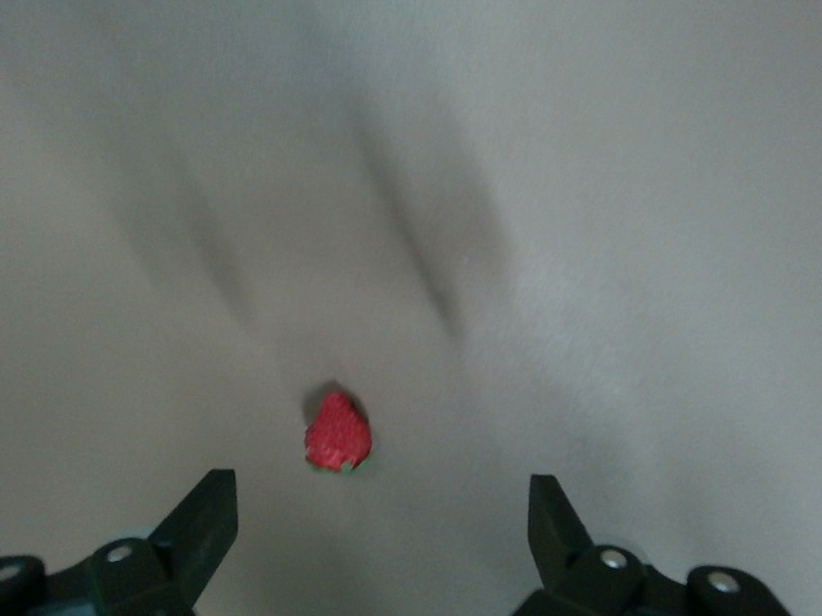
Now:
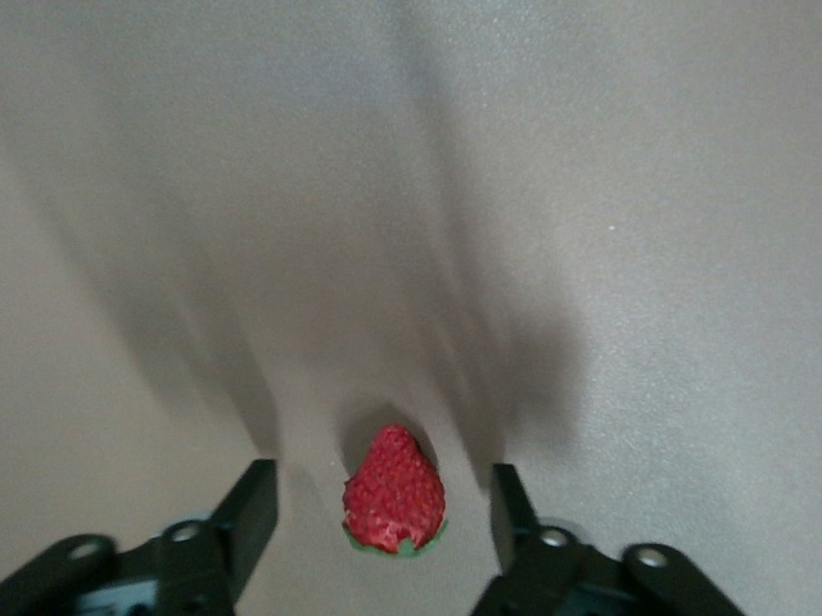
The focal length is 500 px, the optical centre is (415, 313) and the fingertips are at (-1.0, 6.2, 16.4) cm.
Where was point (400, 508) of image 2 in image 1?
[341, 443]
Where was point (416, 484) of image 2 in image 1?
[351, 428]
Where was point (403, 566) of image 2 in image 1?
[346, 481]
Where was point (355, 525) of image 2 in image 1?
[312, 455]
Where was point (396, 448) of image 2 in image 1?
[337, 407]
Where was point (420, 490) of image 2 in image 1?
[354, 432]
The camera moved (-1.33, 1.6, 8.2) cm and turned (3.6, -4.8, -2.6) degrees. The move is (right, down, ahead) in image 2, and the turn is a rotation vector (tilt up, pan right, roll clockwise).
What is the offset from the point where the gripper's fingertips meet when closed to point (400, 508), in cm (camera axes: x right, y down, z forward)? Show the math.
Same point in image 1: (341, 443)
Lens distortion: small
With the camera's turn undone = (341, 443) rotated by (-3.6, 4.8, 2.6) degrees = (376, 473)
Parallax in y = 473 - 508 = -35 px
Pixels from centre = 473 - 313 = 160 px
Depth = (focal length · move down - pixels from centre · move ahead) / parallax = (500 · 1.6 - 160 · 8.2) / (-35) = (800 - 1312) / (-35) = -512 / (-35) = 14.6 cm
Right of the camera = (x - centre x) · depth / focal length = (400 - 415) · 14.6 / 500 = -0.4 cm
Down from the camera = (y - centre y) · depth / focal length = (508 - 313) · 14.6 / 500 = 5.7 cm
Offset = (right, down, depth) - fingertips = (-0.4, 5.7, 14.6) - (-1.0, 6.2, 16.4) = (0.6, -0.5, -1.8) cm
Between the fingers? yes
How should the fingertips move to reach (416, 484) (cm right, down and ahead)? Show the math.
Same point in image 1: (351, 428)
Lens distortion: small
With the camera's turn undone = (351, 428) rotated by (-3.6, 4.8, 2.6) degrees = (387, 458)
Parallax in x = 387 - 416 = -29 px
Pixels from centre = 387 - 415 = -28 px
Depth = (focal length · move right - pixels from centre · move ahead) / parallax = (500 · (-1.33) - (-28) · 8.2) / (-29) = (-665 - (-229.6)) / (-29) = -435.4 / (-29) = 15.0 cm
Right of the camera = (x - centre x) · depth / focal length = (416 - 415) · 15.0 / 500 = 0.0 cm
Down from the camera = (y - centre y) · depth / focal length = (484 - 313) · 15.0 / 500 = 5.1 cm
Offset = (right, down, depth) - fingertips = (0.0, 5.1, 15.0) - (-1.0, 6.2, 16.4) = (1.0, -1.1, -1.4) cm
Between the fingers? maybe
